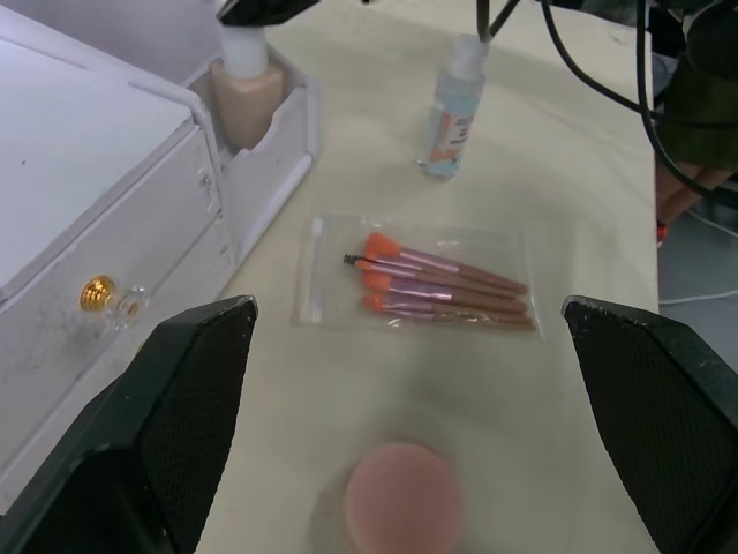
| deeper of the spot at (648, 501) and the spot at (352, 414) | spot at (352, 414) |
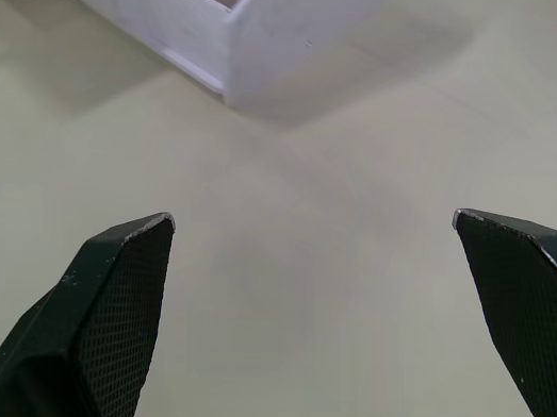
| deeper of the spot at (89, 22) and the spot at (79, 103) | spot at (89, 22) |
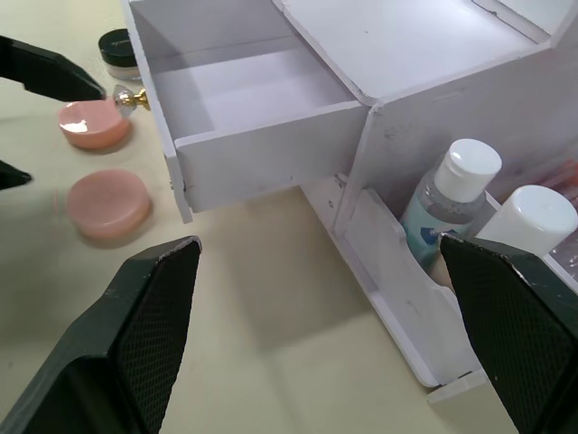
| deeper of the spot at (318, 216) and the spot at (445, 370) | spot at (318, 216) |
